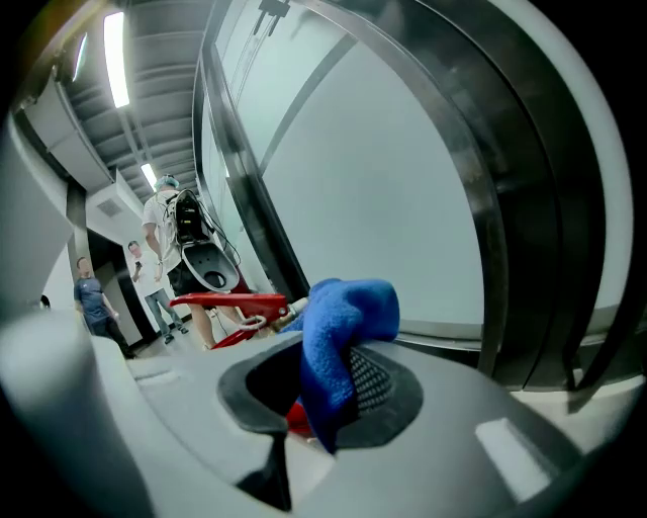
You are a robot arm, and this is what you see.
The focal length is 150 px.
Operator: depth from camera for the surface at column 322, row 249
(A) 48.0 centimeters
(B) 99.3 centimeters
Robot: (A)
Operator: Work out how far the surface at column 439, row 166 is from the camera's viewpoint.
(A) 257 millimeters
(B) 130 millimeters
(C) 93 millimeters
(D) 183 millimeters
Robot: (D)
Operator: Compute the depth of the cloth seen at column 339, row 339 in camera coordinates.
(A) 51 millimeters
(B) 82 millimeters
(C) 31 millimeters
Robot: (B)
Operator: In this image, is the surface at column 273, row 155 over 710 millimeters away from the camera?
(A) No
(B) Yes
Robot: (A)
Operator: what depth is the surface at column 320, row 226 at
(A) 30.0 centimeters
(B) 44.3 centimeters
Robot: (B)
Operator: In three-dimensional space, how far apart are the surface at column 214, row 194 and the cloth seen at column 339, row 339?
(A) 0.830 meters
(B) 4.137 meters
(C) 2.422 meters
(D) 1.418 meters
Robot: (C)
